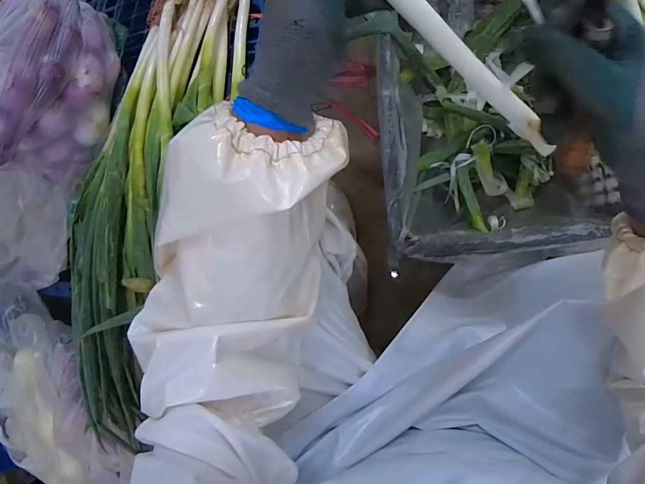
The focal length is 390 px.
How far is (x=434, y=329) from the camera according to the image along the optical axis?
46.9 cm

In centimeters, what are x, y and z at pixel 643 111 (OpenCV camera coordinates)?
(16.4, -6.7, 14.4)

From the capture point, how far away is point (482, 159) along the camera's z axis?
626mm

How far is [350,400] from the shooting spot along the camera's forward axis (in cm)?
38.7

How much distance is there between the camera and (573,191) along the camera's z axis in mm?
519

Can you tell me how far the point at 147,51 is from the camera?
0.67 m

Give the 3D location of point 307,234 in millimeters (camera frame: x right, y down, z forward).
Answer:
(-11, -6, 298)

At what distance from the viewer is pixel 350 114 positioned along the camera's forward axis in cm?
81.8

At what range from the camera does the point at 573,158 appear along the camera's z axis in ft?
0.75

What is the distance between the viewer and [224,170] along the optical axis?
0.714 ft

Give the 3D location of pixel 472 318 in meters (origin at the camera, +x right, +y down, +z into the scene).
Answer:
(0.193, 0.105, 0.483)

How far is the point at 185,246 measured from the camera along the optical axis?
0.25 metres
